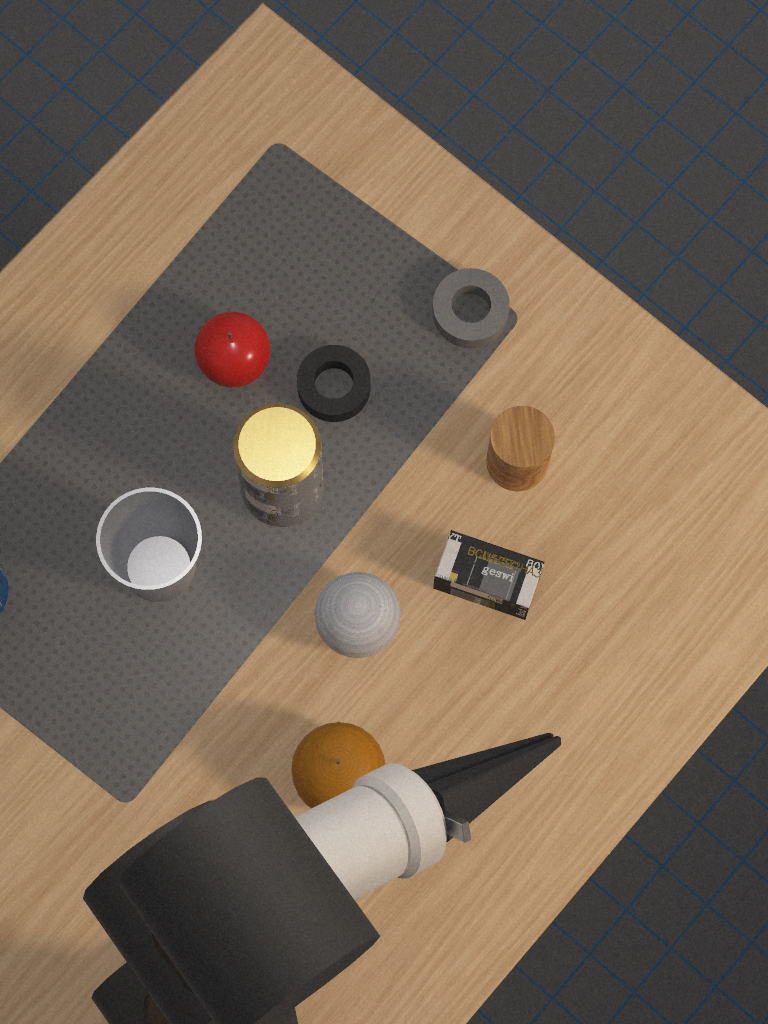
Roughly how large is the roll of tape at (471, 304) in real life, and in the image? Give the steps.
Physical span ≈ 6.6 cm
Opposite edges: (471, 268), (471, 347)
Span in pixels = 347 − 268 = 79 px
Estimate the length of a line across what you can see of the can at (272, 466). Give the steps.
Physical span ≈ 6.3 cm
Opposite edges: (238, 472), (321, 458)
Span in pixels = √((321 − 238)² + (472 − 458)²) = 84 px
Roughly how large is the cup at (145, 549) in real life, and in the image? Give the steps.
Physical span ≈ 8.3 cm
Opposite edges: (132, 591), (166, 490)
Span in pixels = √((166 − 132)² + (591 − 490)²) = 107 px
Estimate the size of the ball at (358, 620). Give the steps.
Physical span ≈ 6.5 cm
Opposite edges: (358, 572), (358, 657)
Span in pixels = 657 − 572 = 85 px
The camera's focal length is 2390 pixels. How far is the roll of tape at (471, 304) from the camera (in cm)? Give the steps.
Depth = focal length × physical span ÷ span in pixels = 2390 × 6.6 ÷ 79 = 199.7 cm
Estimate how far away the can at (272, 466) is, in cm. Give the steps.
Depth = focal length × physical span ÷ span in pixels = 2390 × 6.3 ÷ 84 = 179.2 cm
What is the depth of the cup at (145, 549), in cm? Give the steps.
Depth = focal length × physical span ÷ span in pixels = 2390 × 8.3 ÷ 107 = 185.4 cm
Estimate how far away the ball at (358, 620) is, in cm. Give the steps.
Depth = focal length × physical span ÷ span in pixels = 2390 × 6.5 ÷ 85 = 182.8 cm
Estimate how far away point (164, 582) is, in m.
1.883
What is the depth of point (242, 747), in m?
1.854
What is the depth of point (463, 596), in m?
1.877
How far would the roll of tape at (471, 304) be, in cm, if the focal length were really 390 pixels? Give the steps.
Depth = focal length × physical span ÷ span in pixels = 390 × 6.6 ÷ 79 = 32.6 cm
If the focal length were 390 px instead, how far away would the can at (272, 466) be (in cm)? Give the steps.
Depth = focal length × physical span ÷ span in pixels = 390 × 6.3 ÷ 84 = 29.2 cm
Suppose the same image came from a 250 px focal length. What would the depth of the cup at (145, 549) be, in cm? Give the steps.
Depth = focal length × physical span ÷ span in pixels = 250 × 8.3 ÷ 107 = 19.4 cm
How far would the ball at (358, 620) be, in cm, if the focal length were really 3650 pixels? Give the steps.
Depth = focal length × physical span ÷ span in pixels = 3650 × 6.5 ÷ 85 = 279.1 cm
